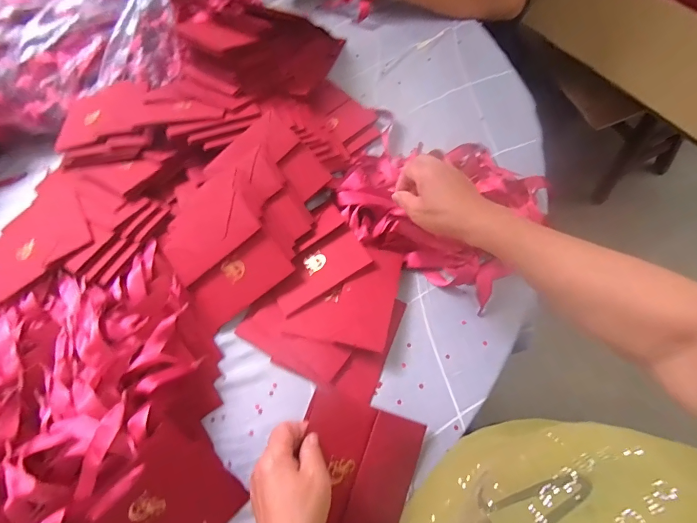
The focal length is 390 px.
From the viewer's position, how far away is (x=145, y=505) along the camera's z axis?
39.5 centimetres

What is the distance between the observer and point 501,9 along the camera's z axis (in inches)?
30.36

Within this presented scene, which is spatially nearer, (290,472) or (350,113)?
(290,472)

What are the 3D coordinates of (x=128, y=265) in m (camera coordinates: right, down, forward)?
(-0.308, 0.006, 0.540)

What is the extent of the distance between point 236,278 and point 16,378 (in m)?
0.280

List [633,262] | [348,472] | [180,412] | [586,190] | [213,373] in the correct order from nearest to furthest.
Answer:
[633,262] < [348,472] < [180,412] < [213,373] < [586,190]

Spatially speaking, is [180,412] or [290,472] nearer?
[290,472]

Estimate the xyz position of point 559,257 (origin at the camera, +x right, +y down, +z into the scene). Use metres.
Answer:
(0.188, -0.004, 0.342)

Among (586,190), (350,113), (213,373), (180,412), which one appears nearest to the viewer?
(180,412)

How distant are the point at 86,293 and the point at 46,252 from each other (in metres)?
0.107

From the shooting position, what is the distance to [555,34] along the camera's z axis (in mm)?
998

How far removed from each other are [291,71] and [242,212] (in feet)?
1.020

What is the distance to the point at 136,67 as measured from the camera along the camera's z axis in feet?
2.344

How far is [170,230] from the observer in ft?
1.823

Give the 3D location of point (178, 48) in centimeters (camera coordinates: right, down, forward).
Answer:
(-32.2, -40.5, 73.2)

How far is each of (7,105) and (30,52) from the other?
0.114 meters

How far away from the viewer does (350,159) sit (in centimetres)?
62.8

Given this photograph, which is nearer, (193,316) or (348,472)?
(348,472)

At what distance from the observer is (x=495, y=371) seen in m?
0.474

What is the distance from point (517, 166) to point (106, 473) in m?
0.662

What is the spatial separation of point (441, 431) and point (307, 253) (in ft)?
0.944

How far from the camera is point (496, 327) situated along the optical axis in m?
0.493

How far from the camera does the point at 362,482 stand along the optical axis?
408 millimetres
